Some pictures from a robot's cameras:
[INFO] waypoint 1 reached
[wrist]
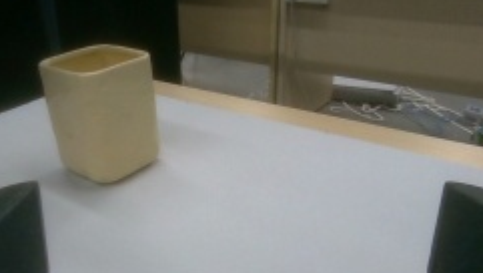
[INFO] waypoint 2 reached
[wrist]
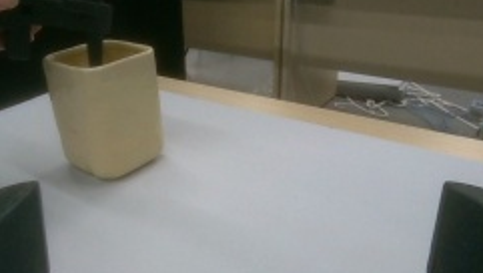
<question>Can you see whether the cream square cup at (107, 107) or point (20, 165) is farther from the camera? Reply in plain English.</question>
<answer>Of the cream square cup at (107, 107) and point (20, 165), the more remote from the camera is point (20, 165).</answer>
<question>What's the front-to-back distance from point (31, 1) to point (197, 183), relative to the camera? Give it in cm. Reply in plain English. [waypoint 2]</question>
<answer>From the camera, point (197, 183) is more distant than point (31, 1) by 8.2 cm.</answer>
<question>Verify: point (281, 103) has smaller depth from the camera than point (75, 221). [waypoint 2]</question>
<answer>Nope.</answer>
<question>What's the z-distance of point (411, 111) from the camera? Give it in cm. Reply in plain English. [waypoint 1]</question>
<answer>Relative to the camera, point (411, 111) sits at a depth of 229.8 cm.</answer>
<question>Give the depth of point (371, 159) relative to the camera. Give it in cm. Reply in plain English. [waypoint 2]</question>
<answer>The depth at point (371, 159) is 43.6 cm.</answer>
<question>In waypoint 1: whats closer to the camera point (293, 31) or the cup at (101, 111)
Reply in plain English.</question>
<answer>Out of point (293, 31) and the cup at (101, 111), closest to the camera is the cup at (101, 111).</answer>
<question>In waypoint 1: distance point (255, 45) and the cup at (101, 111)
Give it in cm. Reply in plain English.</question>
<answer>The distance from point (255, 45) to the cup at (101, 111) is 156.5 cm.</answer>
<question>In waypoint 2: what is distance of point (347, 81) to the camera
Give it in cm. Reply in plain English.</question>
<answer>Point (347, 81) is at a depth of 245.7 cm.</answer>
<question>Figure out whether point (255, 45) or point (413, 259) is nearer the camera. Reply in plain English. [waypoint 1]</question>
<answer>Between point (413, 259) and point (255, 45), the lens is nearest to point (413, 259).</answer>
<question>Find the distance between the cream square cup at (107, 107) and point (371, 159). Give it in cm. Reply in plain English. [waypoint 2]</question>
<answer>The direct distance between the cream square cup at (107, 107) and point (371, 159) works out to 25.4 cm.</answer>
